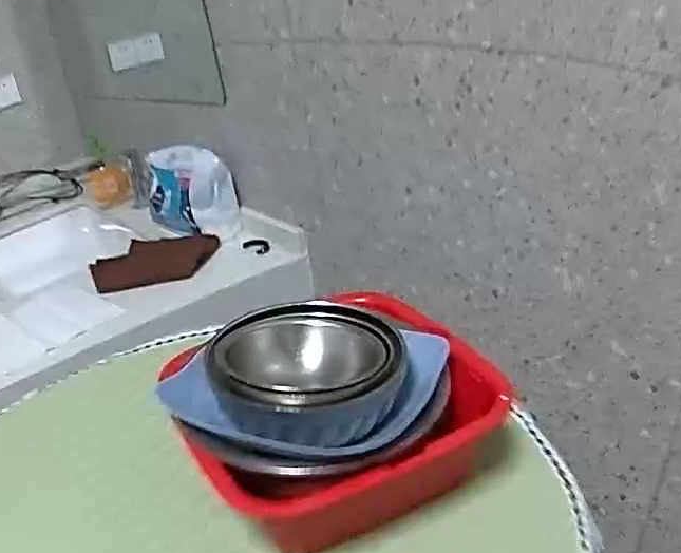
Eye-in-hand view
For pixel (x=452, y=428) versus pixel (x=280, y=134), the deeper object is pixel (x=280, y=134).
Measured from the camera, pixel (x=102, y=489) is 503 mm away.
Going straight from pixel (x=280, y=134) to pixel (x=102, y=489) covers 670 mm.
